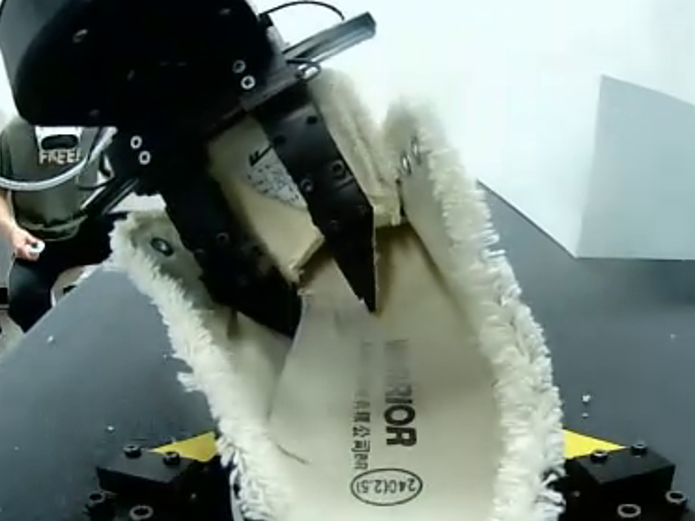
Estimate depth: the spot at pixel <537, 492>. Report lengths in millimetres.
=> 63 millimetres
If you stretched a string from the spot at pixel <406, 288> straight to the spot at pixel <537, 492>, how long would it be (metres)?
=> 0.093 metres
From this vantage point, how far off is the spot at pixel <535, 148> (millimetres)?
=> 323 millimetres
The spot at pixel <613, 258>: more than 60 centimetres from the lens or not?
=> no
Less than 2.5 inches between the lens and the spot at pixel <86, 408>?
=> no
